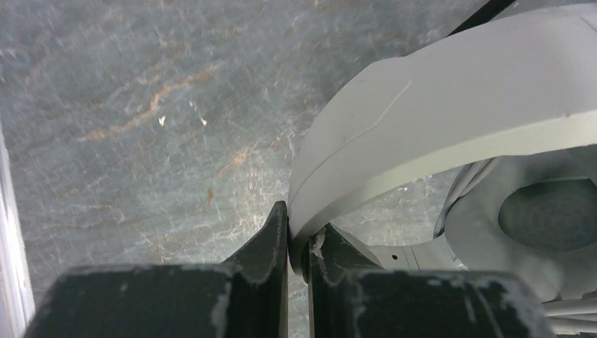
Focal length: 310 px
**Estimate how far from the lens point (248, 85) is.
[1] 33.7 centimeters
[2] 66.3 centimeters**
1

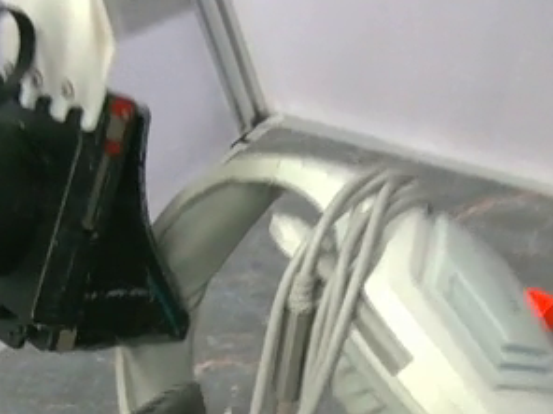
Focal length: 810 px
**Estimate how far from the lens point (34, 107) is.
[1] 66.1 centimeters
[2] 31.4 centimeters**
2

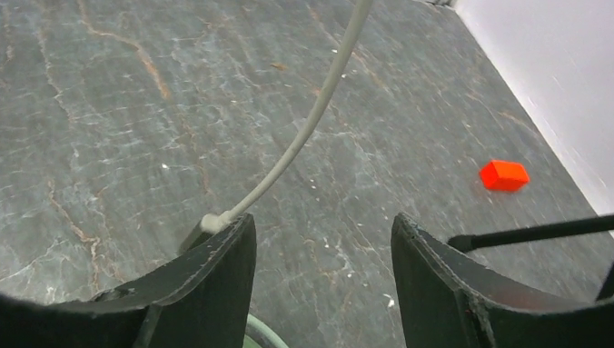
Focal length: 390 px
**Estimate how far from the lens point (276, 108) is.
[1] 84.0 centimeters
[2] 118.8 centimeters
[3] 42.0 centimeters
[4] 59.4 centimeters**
3

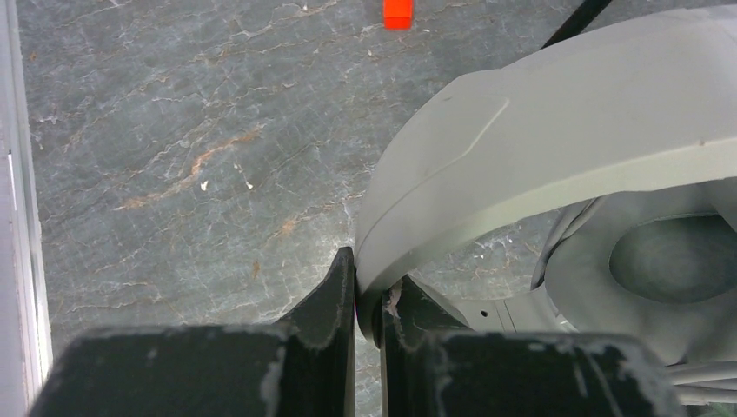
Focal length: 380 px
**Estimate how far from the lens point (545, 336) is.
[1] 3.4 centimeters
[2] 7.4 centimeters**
1

